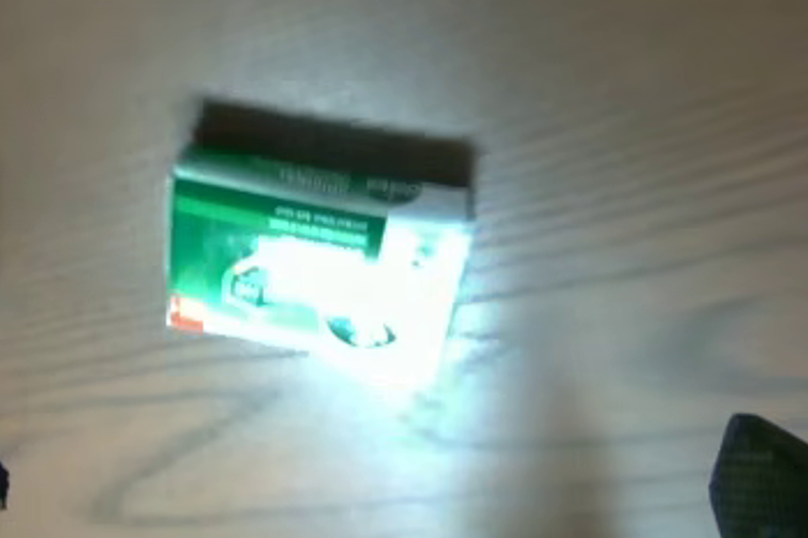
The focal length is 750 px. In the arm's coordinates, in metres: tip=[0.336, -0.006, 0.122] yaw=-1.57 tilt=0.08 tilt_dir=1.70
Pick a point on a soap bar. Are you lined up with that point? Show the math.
Soap bar: at (317, 257)
Spot straight below the gripper: (383, 117)
Gap right in the image ≈ -0.017 m
Gap up in the image ≈ -0.034 m
Image right, in the arm's axes = (cos(yaw), sin(yaw)) = (cos(-1.57), sin(-1.57)) = (0.001, -1.000)
Image up, in the arm's axes = (-sin(yaw), cos(yaw)) = (1.000, 0.001)
Move = gap right · image right + gap up · image up = -0.017 · (0.001, -1.000) + (-0.034) · (1.000, 0.001) = (-0.034, 0.017) m
New position = tip + move = (0.336, -0.006) + (-0.034, 0.017) = (0.302, 0.011) m
Length of the move = √((-0.034)² + 0.017²) = 0.038 m
Lined up (within 0.02 m)? 0.038 ≥ 0.02, so no
